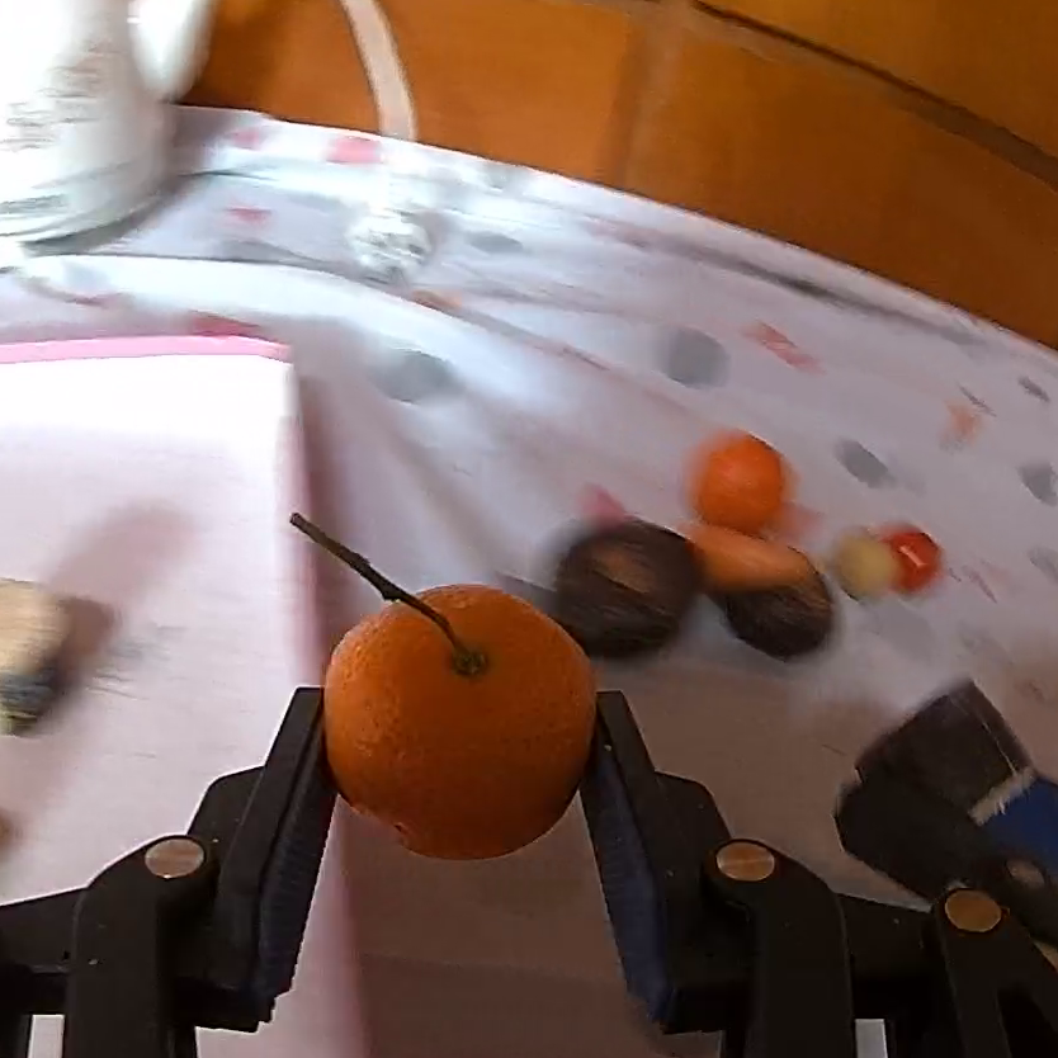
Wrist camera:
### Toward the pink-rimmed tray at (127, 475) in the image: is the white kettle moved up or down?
down

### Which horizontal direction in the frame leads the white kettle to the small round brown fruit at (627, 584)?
right

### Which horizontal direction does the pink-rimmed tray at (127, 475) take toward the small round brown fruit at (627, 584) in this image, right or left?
right

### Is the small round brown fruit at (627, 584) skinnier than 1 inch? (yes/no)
no

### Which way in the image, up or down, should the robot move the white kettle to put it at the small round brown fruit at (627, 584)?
down

